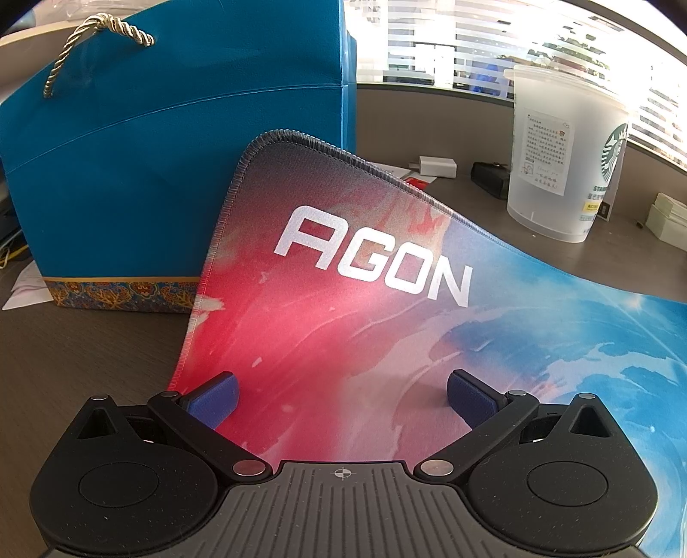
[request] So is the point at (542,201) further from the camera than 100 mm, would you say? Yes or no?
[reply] yes
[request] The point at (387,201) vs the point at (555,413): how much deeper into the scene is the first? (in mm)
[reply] 74
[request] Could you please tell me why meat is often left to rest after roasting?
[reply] Resting helps the meat hold on to its juices, so less liquid runs out when it is carved.
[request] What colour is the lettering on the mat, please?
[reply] White
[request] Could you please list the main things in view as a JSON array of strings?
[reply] ["bag with a rope handle", "printed mat", "translucent cup", "small white block-shaped object", "small black object", "window blinds", "desk", "gripper"]
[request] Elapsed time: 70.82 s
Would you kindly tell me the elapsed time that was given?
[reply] The elapsed time given is 70.82 s.
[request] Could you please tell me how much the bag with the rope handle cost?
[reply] I'm sorry, but the photo doesn't show what the bag cost, so I can't tell.
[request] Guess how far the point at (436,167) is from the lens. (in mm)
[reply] 413
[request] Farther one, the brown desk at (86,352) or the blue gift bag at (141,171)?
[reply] brown desk
